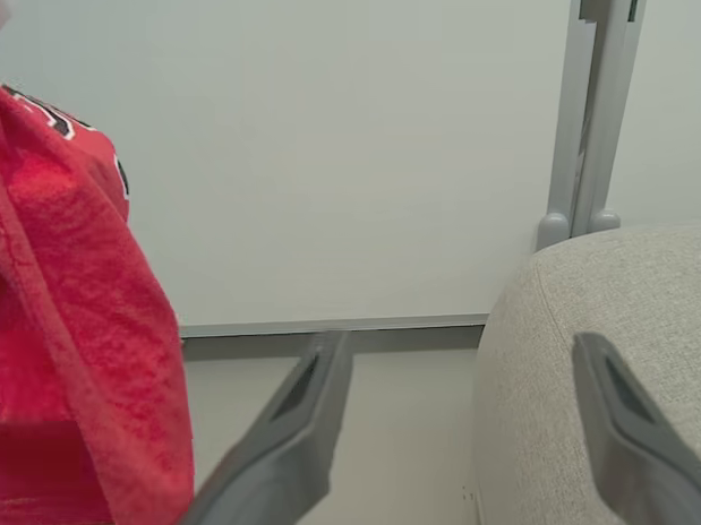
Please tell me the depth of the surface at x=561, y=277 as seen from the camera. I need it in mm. roughly 407 millimeters
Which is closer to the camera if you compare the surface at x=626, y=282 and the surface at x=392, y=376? the surface at x=626, y=282
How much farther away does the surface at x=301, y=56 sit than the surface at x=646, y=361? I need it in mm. roughly 387 millimeters
